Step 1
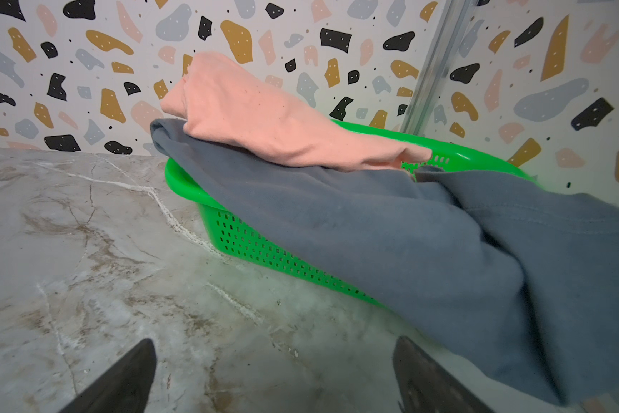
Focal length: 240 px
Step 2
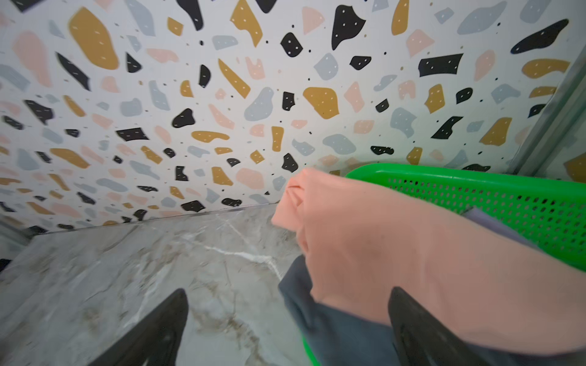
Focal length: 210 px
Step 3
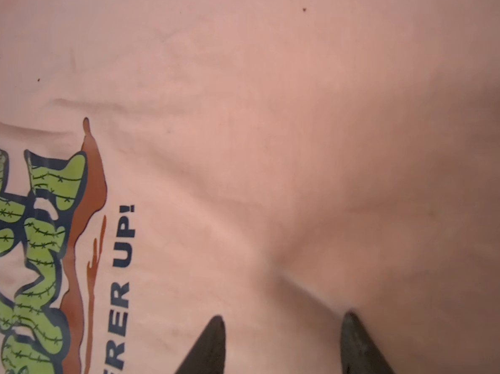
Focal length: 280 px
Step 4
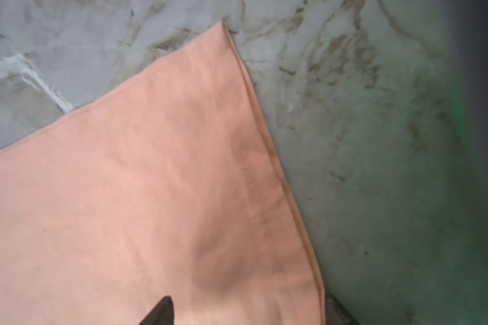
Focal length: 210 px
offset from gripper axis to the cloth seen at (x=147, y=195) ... Left: 0.055m, up: 0.030m
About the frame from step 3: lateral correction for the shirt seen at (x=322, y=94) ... Right: 0.017m
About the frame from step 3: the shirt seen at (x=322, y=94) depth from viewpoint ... 0.112m
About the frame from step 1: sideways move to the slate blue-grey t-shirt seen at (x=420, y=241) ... Right: 0.083m
